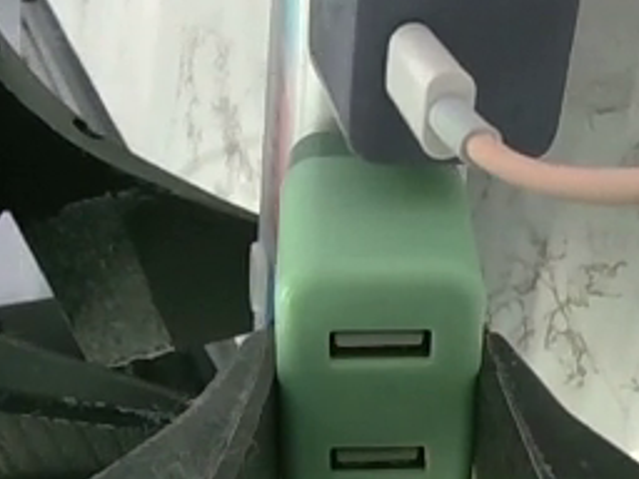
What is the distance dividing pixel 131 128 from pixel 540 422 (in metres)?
0.39

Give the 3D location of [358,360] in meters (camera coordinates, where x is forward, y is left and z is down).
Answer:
(0.120, -0.005, 0.015)

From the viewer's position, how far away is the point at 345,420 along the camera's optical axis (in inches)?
4.16

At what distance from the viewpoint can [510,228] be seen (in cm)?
19.9

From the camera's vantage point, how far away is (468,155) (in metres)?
0.10

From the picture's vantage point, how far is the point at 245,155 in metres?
0.33

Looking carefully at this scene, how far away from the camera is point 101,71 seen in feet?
1.66

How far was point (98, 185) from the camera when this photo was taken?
0.815 feet

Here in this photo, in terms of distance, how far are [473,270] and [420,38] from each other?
29mm

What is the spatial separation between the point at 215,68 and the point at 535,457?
0.899ft

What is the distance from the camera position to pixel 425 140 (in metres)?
0.11

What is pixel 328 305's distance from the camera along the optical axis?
117 mm

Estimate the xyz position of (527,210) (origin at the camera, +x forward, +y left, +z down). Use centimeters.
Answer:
(19.3, -4.2, -0.6)

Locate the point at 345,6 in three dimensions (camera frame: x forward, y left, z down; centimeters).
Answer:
(12.0, -0.3, -2.9)

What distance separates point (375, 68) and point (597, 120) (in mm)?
67

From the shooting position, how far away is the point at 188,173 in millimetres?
396

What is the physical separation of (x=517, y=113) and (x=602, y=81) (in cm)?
5.3
